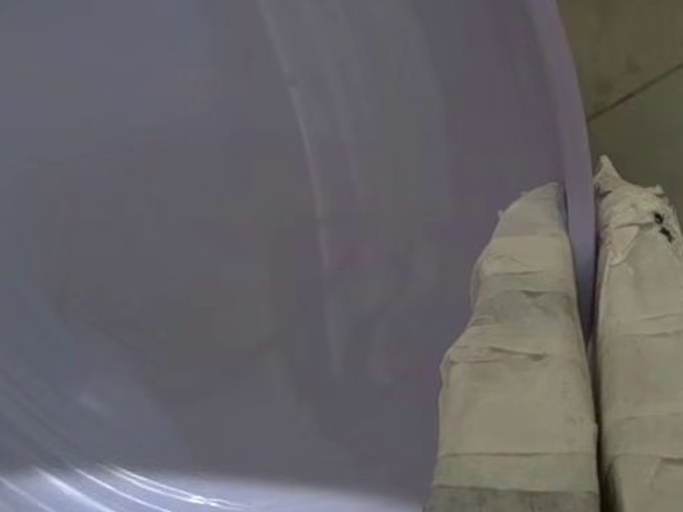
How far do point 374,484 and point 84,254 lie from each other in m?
0.083

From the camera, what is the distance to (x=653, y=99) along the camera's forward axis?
0.659 metres

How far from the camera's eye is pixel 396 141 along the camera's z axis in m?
0.150

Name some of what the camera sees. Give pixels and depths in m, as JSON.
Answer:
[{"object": "plate", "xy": [96, 172], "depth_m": 0.194}]

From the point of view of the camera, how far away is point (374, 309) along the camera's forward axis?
167mm

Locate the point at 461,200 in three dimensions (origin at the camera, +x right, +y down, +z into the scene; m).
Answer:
(0.021, -0.009, 0.145)

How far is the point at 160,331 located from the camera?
20.2cm

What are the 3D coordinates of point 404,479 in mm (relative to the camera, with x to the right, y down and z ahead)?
(13, 44, 172)

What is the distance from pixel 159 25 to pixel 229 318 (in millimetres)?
61

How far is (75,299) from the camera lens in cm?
21.1

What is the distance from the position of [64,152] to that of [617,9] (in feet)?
1.823

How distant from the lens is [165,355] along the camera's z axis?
20.3cm

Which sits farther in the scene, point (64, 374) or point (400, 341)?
point (64, 374)

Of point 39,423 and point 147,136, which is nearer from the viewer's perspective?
point 147,136

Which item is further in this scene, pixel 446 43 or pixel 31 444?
pixel 31 444

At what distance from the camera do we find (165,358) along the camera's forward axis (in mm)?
203

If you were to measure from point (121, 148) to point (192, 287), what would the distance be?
32 millimetres

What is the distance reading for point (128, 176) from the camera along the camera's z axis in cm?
19.0
